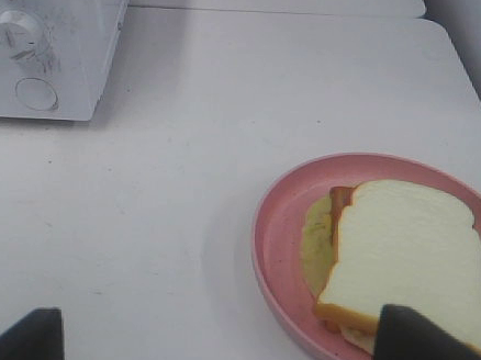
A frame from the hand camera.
Horizontally in the image, the pink plate at (283, 205) is, relative to the round button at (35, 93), to the right.
The vertical direction in the picture that takes the pink plate at (283, 205) to the round button is up.
